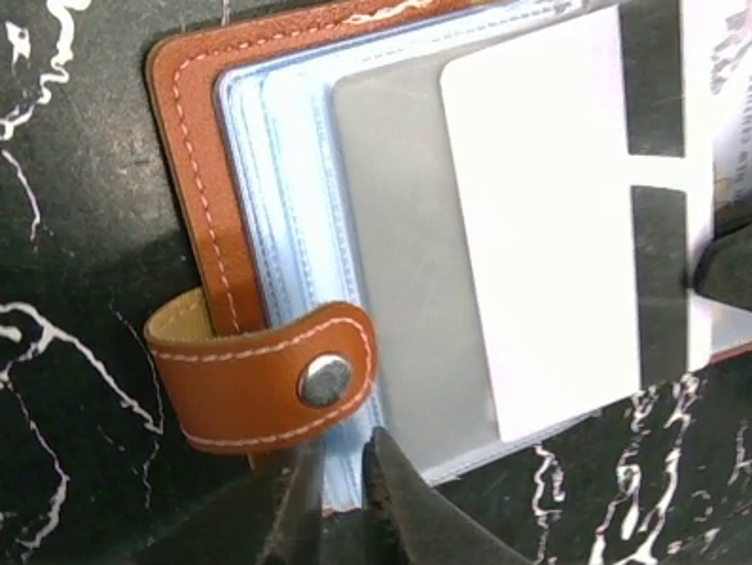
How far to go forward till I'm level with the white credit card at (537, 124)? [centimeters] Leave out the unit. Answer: 3.7
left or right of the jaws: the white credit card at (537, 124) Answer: right
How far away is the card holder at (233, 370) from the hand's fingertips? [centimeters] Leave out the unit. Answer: 3.9
